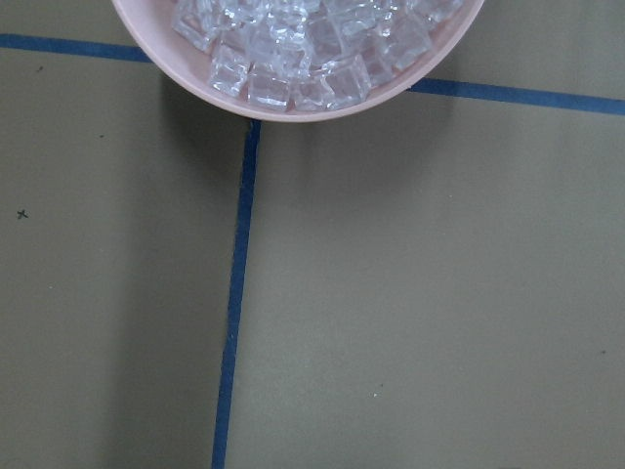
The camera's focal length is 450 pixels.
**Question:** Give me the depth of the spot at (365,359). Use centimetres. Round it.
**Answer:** Approx. 34 cm

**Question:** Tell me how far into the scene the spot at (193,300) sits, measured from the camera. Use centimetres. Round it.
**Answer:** Approx. 34 cm

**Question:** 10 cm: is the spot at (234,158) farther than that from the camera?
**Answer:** Yes

